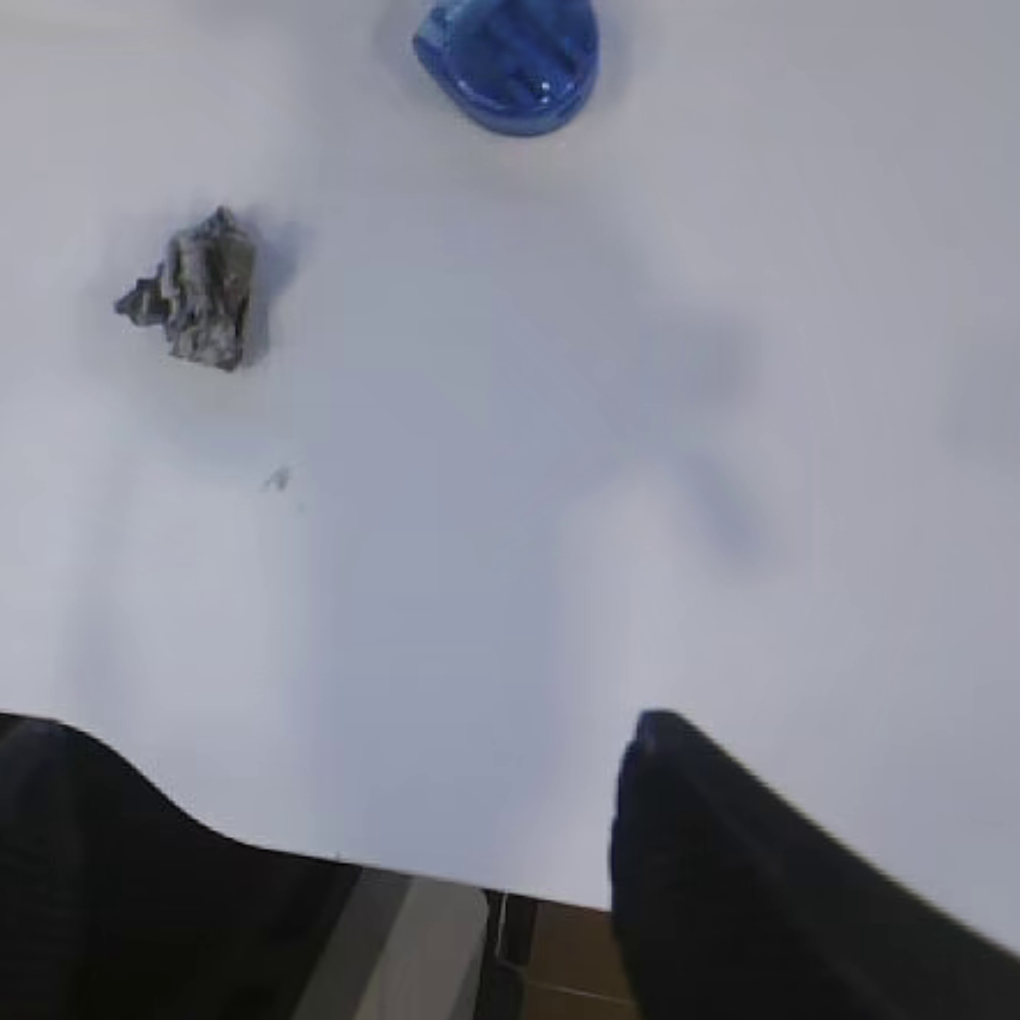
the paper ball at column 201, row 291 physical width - 1.4 inches
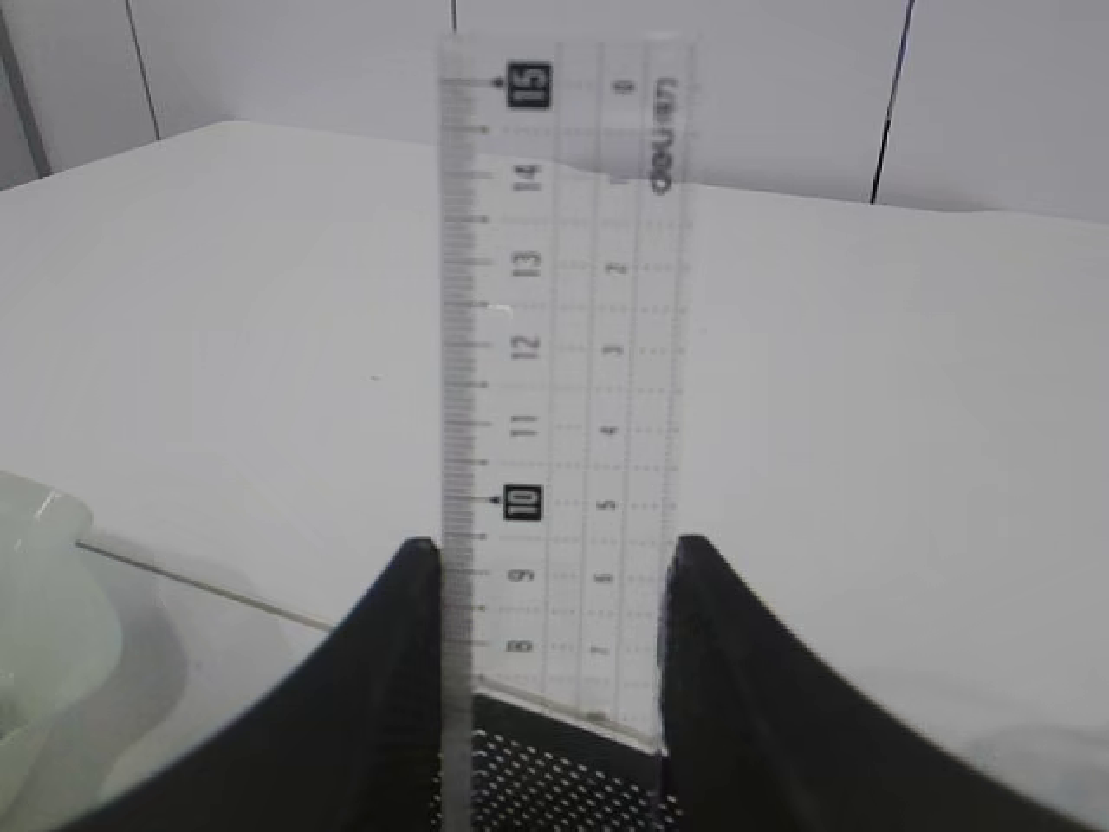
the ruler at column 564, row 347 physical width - 1.2 inches
